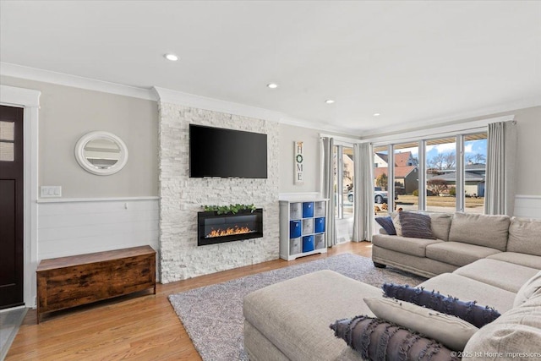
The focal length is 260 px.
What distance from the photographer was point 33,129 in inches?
113

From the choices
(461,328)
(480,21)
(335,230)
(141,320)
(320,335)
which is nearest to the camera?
(461,328)

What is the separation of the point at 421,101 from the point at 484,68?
109 centimetres

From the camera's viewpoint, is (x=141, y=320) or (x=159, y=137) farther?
(x=159, y=137)

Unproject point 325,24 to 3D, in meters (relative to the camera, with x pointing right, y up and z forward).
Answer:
(0.43, 1.21, 2.03)

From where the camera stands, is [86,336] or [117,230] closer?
[86,336]

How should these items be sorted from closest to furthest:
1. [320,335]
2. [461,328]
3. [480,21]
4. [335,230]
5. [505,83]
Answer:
[461,328], [320,335], [480,21], [505,83], [335,230]

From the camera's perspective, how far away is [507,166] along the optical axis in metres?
3.90

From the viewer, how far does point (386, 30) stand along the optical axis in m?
2.10

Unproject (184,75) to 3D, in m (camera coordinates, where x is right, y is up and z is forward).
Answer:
(-0.99, 1.20, 3.02)

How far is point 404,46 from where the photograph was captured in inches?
92.7

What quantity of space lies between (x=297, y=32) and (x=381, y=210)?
16.1ft

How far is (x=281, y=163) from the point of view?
4895 mm

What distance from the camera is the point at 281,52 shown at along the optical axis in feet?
8.14

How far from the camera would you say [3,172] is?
2.74 metres

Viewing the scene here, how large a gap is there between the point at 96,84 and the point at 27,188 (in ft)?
4.61

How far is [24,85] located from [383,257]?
5.05 metres

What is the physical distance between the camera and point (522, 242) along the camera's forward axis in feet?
10.1

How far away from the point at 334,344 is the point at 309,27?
2158 millimetres

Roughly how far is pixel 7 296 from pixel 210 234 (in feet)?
7.27

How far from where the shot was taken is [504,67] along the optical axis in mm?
2762

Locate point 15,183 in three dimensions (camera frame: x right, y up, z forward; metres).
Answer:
(-2.72, -0.04, 2.80)

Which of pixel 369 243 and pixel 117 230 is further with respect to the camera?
pixel 369 243
